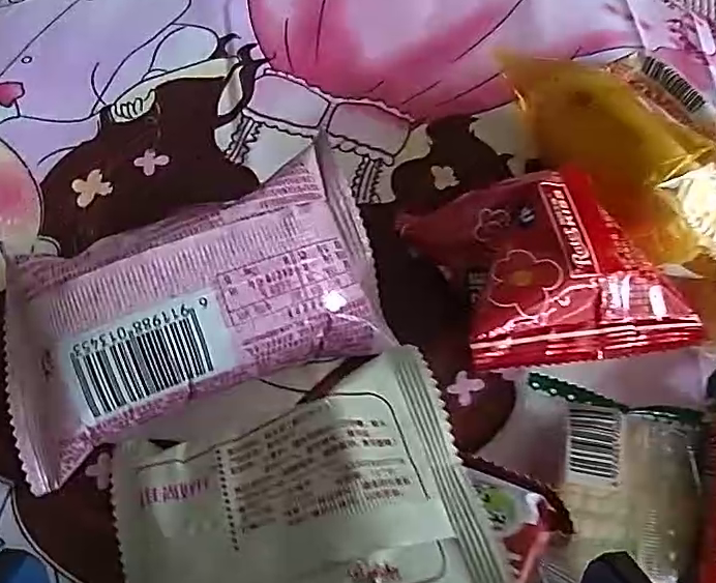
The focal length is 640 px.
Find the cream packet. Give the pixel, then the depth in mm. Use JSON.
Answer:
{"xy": [302, 511], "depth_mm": 130}

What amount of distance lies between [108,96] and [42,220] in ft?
0.179

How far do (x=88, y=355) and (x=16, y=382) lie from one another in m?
0.027

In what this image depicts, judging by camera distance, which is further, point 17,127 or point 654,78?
point 654,78

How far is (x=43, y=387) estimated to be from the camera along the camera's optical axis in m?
0.141

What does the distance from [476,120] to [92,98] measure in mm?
145

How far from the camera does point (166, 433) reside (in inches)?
6.08

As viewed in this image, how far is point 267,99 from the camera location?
0.736 ft

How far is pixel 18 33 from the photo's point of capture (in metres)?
0.215

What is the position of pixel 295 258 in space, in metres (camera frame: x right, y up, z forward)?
(-0.015, 0.008, 0.156)

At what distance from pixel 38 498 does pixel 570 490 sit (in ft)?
0.466

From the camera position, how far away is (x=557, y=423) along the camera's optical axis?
18.6 centimetres

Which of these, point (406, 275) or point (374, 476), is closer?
point (374, 476)

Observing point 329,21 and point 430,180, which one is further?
point 329,21

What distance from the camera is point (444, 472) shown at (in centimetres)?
14.2

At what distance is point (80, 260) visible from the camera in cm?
14.4

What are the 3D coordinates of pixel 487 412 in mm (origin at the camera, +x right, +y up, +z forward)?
(39, -35, 183)

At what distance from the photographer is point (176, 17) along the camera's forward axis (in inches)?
9.18
